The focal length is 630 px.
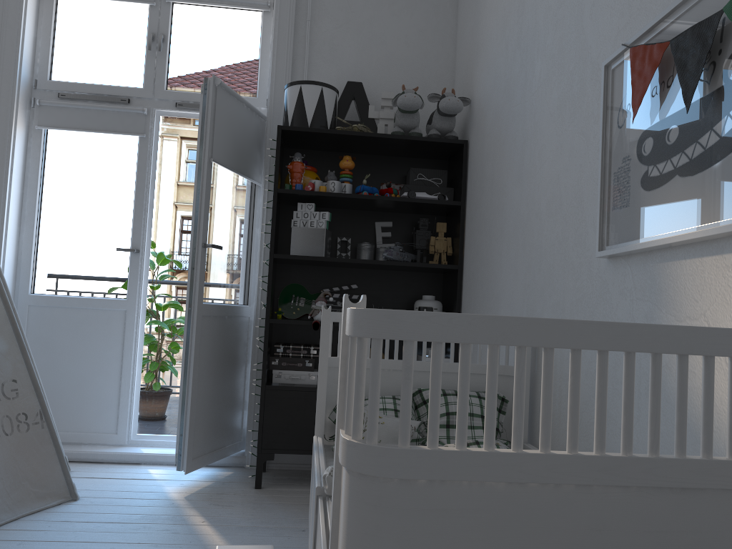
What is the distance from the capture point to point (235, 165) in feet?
10.2

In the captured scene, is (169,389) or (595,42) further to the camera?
(169,389)

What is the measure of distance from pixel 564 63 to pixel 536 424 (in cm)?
110

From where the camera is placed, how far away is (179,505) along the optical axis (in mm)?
2575

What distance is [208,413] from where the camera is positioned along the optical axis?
9.78 feet

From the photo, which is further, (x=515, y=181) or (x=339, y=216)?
(x=339, y=216)

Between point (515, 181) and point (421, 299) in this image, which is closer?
point (515, 181)

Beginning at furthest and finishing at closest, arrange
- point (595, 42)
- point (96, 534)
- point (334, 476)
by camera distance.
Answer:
point (96, 534) > point (595, 42) > point (334, 476)

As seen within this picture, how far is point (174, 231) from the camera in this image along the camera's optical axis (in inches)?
995

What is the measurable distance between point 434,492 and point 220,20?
11.2 feet

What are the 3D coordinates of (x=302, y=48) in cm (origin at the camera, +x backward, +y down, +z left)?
(-340, -124, 34)

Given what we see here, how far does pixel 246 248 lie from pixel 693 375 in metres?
2.50

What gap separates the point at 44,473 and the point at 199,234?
116cm

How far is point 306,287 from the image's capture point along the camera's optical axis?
327 centimetres

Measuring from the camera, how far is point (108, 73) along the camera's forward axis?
3.43 metres

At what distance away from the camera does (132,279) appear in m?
3.37

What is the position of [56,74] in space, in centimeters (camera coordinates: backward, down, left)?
(-341, -110, 167)

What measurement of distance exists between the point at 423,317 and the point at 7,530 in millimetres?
2160

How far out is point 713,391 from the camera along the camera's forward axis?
0.70m

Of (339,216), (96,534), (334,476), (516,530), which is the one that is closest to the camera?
(516,530)

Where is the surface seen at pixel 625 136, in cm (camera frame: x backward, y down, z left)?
(-145, -33, -60)

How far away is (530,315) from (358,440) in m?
1.49

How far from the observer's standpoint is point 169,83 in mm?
3461
